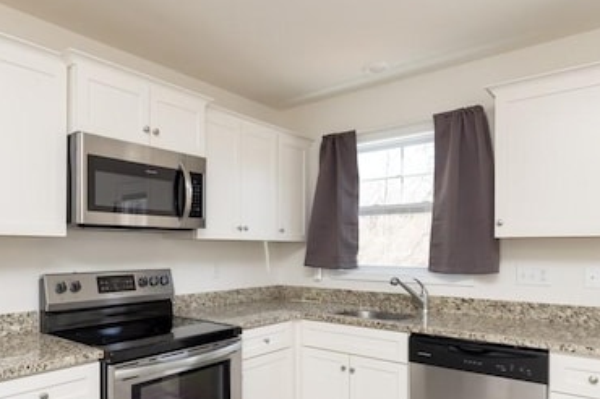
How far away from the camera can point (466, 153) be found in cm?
293

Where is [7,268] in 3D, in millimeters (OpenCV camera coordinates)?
(-1405, 329, 2017)

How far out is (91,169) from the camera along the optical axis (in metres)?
2.05

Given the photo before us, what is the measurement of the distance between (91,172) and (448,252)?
2115 mm

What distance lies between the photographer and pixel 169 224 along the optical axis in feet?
7.84

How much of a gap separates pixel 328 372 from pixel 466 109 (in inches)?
71.3

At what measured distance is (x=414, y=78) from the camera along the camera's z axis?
10.8 ft

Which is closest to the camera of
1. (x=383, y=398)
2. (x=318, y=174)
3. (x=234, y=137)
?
(x=383, y=398)

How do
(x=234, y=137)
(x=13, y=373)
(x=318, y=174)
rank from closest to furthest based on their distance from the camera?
1. (x=13, y=373)
2. (x=234, y=137)
3. (x=318, y=174)

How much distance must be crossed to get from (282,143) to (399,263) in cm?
122

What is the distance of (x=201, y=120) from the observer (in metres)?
2.69

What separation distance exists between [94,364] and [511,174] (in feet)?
7.51

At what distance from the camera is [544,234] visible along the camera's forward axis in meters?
2.47

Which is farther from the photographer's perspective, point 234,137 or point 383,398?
point 234,137

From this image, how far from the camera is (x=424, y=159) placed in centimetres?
330

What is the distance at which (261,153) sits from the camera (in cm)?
323

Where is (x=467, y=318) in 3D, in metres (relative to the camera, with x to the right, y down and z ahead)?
(0.99, 0.72, 2.77)

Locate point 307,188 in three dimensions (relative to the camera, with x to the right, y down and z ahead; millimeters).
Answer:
(40, -69, 3702)

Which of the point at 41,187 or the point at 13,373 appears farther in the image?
the point at 41,187

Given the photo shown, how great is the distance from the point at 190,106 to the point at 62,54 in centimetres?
73

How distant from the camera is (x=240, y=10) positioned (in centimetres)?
237

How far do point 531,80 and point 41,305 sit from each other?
2755mm

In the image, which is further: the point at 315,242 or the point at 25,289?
the point at 315,242
